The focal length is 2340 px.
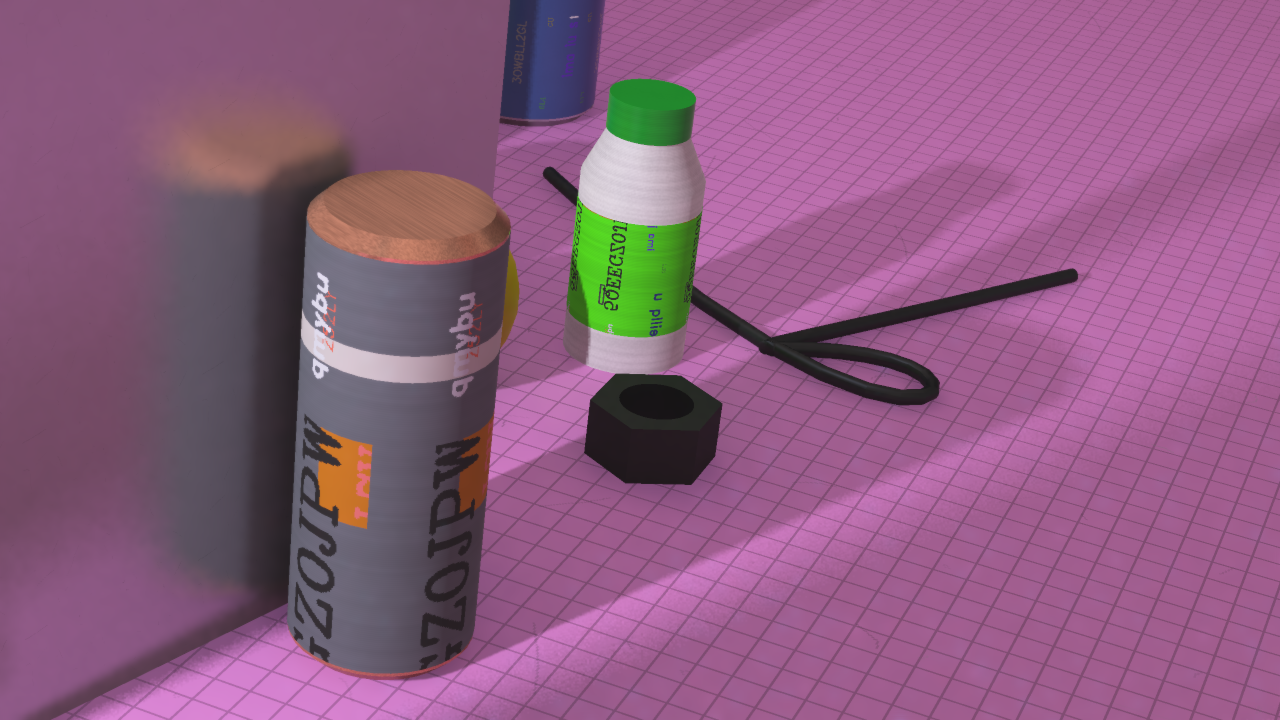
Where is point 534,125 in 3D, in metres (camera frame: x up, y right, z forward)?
(0.104, -0.047, 1.035)

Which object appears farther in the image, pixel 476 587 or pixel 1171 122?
pixel 1171 122

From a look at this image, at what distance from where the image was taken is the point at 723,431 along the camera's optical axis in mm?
801

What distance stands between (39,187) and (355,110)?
0.339 feet

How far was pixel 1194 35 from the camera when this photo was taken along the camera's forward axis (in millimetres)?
1261

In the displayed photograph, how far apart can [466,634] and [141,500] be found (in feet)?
0.332

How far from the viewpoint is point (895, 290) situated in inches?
36.26

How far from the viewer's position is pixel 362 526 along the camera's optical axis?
623mm

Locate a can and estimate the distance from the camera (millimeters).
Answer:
(394, 420), 608 millimeters

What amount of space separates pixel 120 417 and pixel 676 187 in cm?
26.4

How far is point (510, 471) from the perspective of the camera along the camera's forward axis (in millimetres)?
761

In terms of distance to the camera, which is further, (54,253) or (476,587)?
(476,587)

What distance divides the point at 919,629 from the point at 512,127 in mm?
402

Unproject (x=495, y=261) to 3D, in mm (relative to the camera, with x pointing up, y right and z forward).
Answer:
(25, -37, 603)

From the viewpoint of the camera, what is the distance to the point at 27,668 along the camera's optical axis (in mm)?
603

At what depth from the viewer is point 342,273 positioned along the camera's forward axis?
0.594 m

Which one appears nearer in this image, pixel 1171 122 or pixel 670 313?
pixel 670 313

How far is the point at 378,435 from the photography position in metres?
0.610
